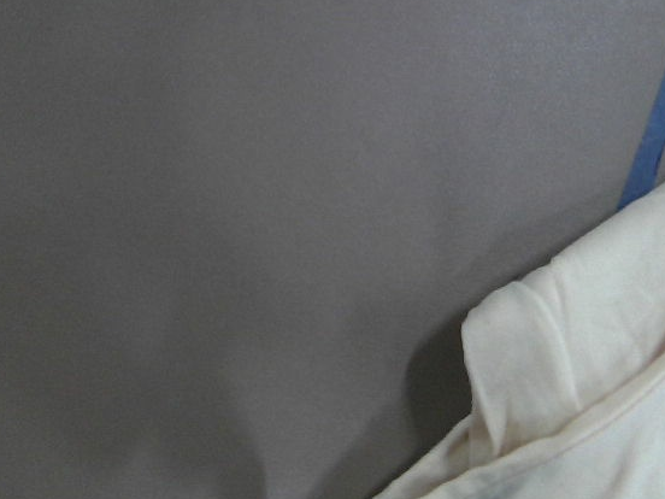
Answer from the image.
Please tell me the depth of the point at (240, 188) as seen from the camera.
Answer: 15.7 cm.
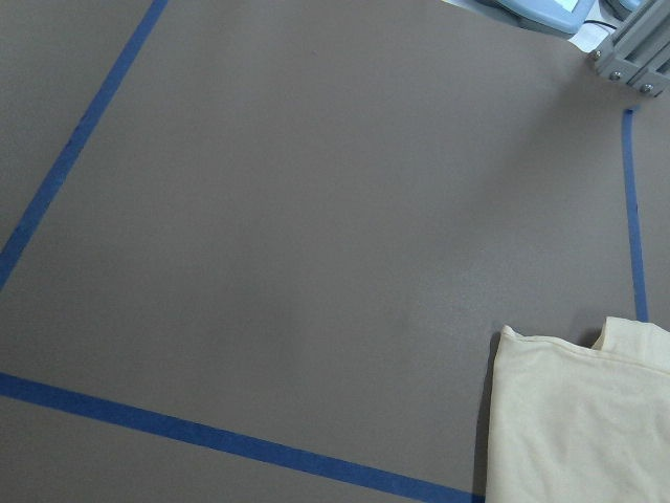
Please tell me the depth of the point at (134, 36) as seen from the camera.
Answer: 34.0 cm.
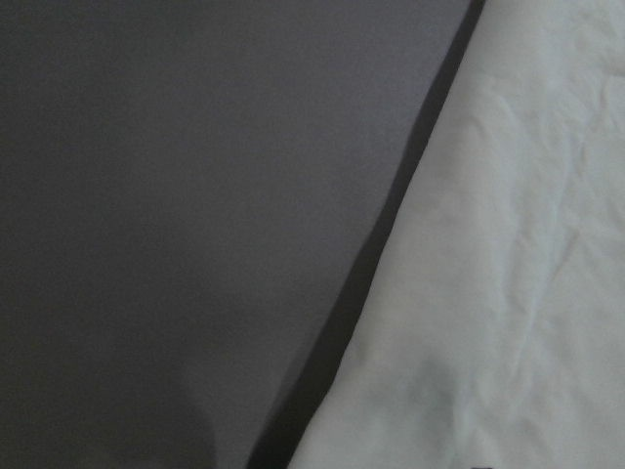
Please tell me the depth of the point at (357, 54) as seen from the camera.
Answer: 17.6 cm.
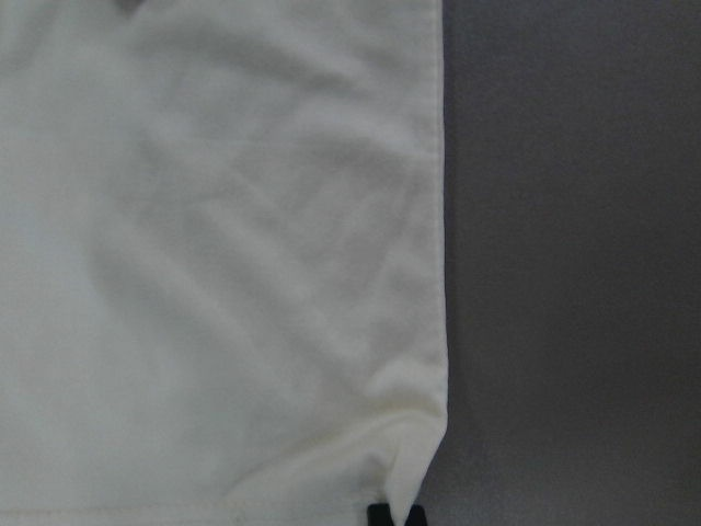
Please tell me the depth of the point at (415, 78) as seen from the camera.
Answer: 14.7 cm.
